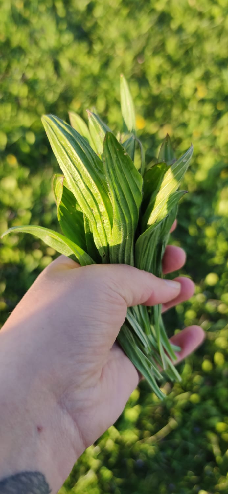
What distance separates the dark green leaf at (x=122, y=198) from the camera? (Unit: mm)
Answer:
299 mm or so.
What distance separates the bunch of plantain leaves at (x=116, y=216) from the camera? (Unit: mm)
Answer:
300 mm or so.
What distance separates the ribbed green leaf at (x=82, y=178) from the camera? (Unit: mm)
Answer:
303 mm or so.
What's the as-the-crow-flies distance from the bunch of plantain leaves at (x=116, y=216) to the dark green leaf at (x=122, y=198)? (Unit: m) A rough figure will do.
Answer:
approx 0.01 m
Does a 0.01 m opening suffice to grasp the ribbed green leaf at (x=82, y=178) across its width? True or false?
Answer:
false
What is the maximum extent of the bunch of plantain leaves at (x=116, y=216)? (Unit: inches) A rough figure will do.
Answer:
Maybe 8 in.
